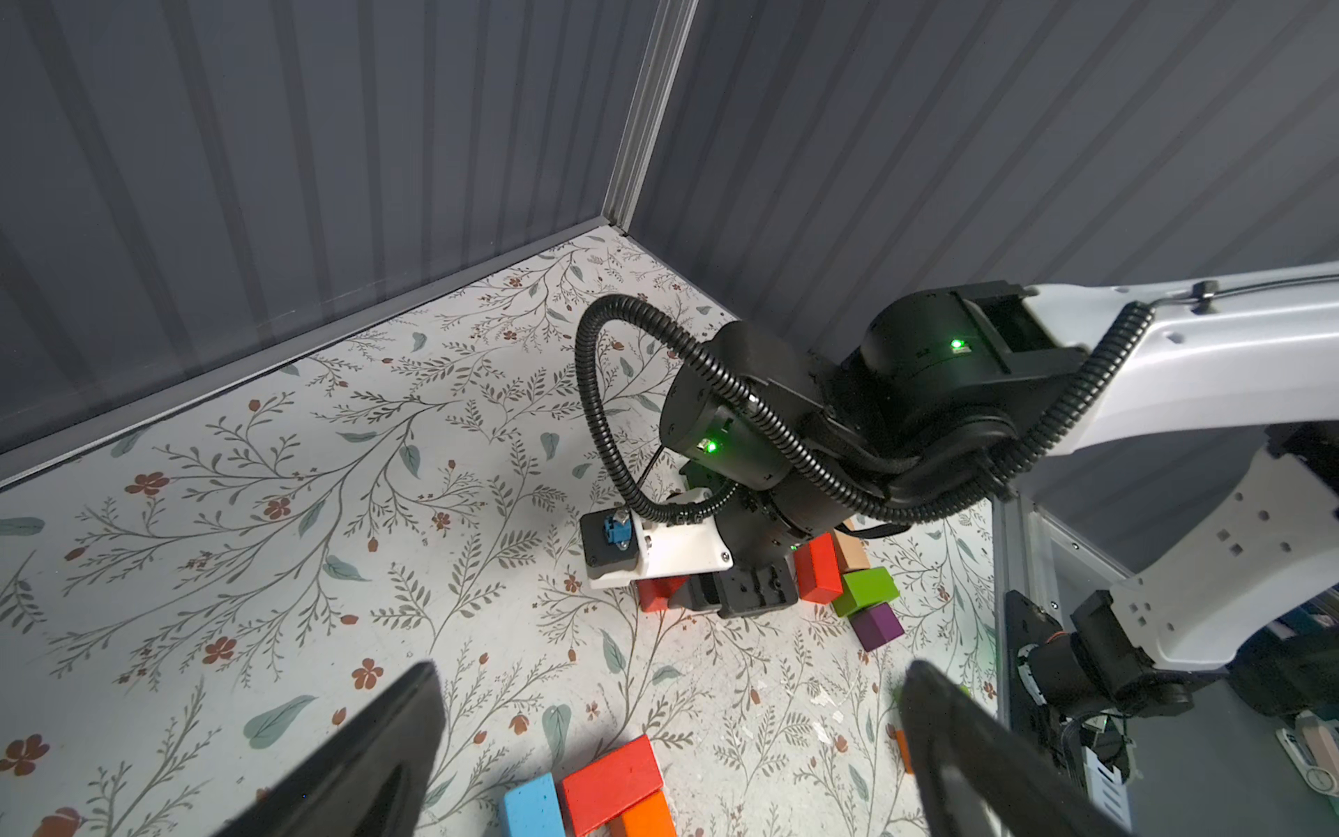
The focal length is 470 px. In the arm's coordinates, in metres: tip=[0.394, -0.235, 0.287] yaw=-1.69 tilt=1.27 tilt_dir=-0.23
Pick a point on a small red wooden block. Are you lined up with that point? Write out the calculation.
Small red wooden block: at (621, 780)
Spot straight below the gripper: (516, 832)
Error right in the picture ≈ 0.055 m
Error up in the picture ≈ 0.023 m
Picture right, in the arm's axes = (cos(yaw), sin(yaw)) = (cos(-1.69), sin(-1.69)) = (-0.119, -0.993)
Picture up, in the arm's axes = (-sin(yaw), cos(yaw)) = (0.993, -0.119)
Move = error right * picture right + error up * picture up = 0.055 * (-0.119, -0.993) + 0.023 * (0.993, -0.119) = (0.016, -0.057) m
Goal = tip + move = (0.394, -0.235) + (0.016, -0.057) = (0.410, -0.292) m
Distance to move = sqrt(0.016^2 + (-0.057)^2) = 0.059 m
Lined up (within 0.02 m)? 0.059 >= 0.02, so no
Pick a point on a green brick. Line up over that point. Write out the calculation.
Green brick: at (867, 585)
Spot straight below the gripper: (516, 832)
Error right in the picture ≈ 0.290 m
Error up in the picture ≈ 0.179 m
Picture right, in the arm's axes = (cos(yaw), sin(yaw)) = (cos(-1.69), sin(-1.69)) = (-0.119, -0.993)
Picture up, in the arm's axes = (-sin(yaw), cos(yaw)) = (0.993, -0.119)
Move = error right * picture right + error up * picture up = 0.290 * (-0.119, -0.993) + 0.179 * (0.993, -0.119) = (0.143, -0.309) m
Goal = tip + move = (0.394, -0.235) + (0.143, -0.309) = (0.537, -0.544) m
Distance to move = sqrt(0.143^2 + (-0.309)^2) = 0.340 m
Lined up before the move (within 0.02 m)? 0.340 >= 0.02, so no
